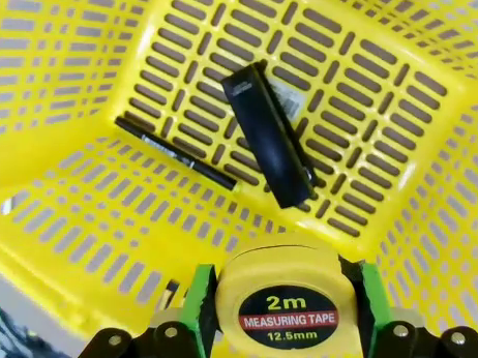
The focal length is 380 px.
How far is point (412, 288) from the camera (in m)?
0.260
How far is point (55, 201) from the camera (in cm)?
22.0
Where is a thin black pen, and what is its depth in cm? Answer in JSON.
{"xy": [174, 154], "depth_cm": 32.4}
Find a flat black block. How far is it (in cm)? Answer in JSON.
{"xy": [267, 133], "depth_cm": 27.6}
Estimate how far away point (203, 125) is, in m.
0.328
